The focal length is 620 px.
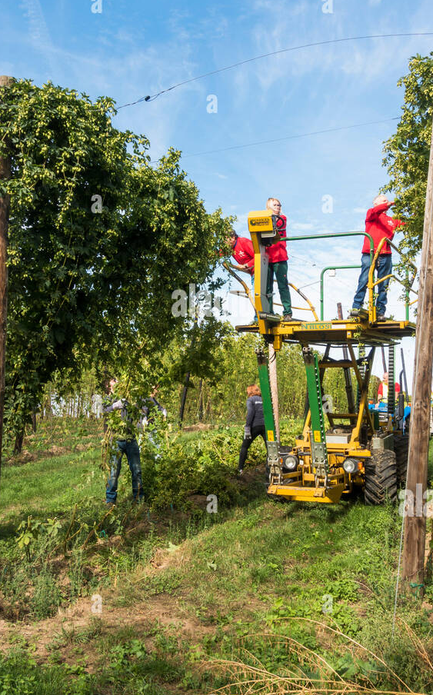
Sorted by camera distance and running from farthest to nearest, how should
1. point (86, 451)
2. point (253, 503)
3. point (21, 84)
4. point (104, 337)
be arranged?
point (86, 451) → point (253, 503) → point (104, 337) → point (21, 84)

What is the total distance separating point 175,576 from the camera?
7263 mm

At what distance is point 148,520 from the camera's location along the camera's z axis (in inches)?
380

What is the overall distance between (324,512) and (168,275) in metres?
4.38

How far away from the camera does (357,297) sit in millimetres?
9262

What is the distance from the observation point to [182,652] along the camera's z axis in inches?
212

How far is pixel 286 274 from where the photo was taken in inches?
382

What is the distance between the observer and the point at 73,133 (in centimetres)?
726

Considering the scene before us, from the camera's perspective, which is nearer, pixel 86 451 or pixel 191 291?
pixel 191 291

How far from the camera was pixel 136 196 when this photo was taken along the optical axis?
8649mm

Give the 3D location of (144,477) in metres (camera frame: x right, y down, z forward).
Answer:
(-1.21, 2.19, 10.40)

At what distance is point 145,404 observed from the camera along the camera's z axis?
908 cm

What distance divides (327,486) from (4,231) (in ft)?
18.0

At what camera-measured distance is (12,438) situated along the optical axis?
794cm

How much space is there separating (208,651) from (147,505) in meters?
4.84

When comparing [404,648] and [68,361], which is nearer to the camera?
[404,648]

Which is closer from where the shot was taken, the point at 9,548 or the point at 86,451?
the point at 9,548

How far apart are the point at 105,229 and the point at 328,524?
5205 millimetres

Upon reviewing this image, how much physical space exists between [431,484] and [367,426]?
4.26 ft

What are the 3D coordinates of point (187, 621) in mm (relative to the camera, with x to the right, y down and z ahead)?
(-289, 2693, 6092)

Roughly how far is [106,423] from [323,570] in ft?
11.7

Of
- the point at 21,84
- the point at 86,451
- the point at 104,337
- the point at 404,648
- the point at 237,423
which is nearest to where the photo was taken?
the point at 404,648

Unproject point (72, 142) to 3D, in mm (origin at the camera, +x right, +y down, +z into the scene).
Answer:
(-1701, -2424, 7248)
